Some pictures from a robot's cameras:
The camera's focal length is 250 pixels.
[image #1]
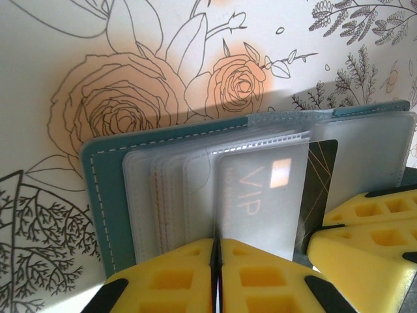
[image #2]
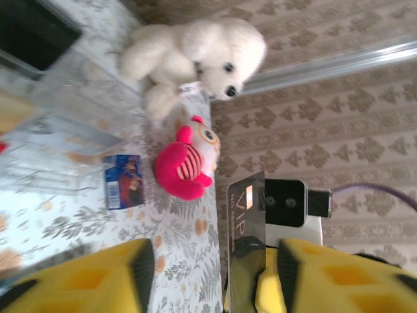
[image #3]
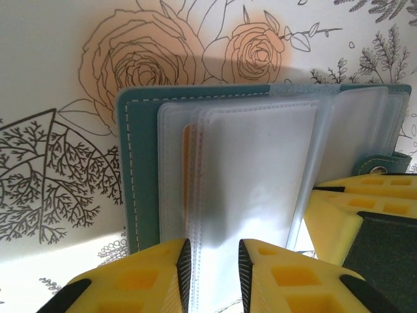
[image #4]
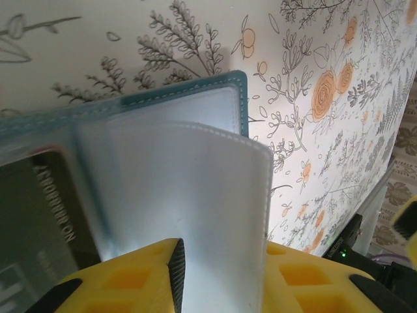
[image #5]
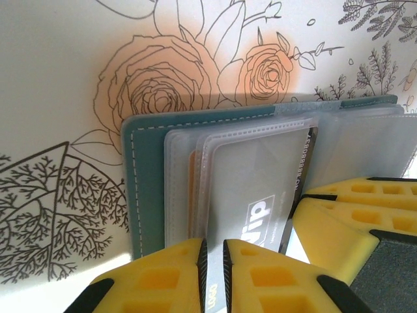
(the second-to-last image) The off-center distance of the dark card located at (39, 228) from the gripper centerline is 51 mm left.
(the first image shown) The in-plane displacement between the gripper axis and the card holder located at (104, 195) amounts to 33 mm left and 29 mm up.
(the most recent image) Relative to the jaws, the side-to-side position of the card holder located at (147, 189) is 22 mm left.
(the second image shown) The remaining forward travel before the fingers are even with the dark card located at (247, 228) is 29 mm.
